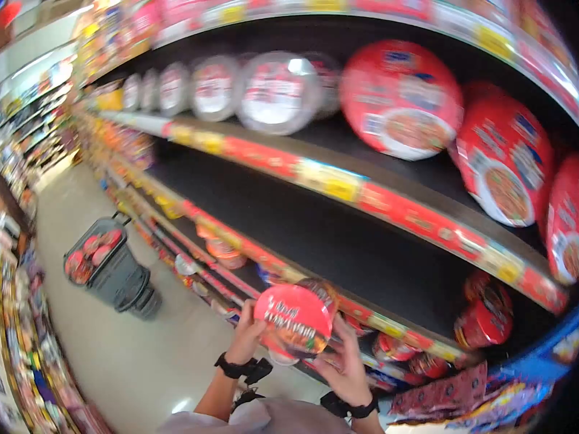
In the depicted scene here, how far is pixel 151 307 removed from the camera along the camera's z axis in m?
1.22

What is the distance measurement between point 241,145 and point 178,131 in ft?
0.62

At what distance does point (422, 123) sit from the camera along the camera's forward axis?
10.38 inches

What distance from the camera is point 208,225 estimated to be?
0.59 metres

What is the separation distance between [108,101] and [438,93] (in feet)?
3.70

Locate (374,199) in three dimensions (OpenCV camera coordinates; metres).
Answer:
(0.105, -0.021, 0.259)

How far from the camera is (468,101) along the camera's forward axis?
0.697ft

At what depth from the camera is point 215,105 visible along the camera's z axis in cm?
36.8

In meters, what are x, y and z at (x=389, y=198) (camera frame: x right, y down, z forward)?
(0.122, -0.021, 0.251)

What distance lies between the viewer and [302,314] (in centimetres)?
31.3

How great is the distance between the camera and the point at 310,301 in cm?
30.7

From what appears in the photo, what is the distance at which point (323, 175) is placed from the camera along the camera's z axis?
11.40 inches

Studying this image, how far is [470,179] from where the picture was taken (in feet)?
0.77

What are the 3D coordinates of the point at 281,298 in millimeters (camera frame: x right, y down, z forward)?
(-11, 126, 329)
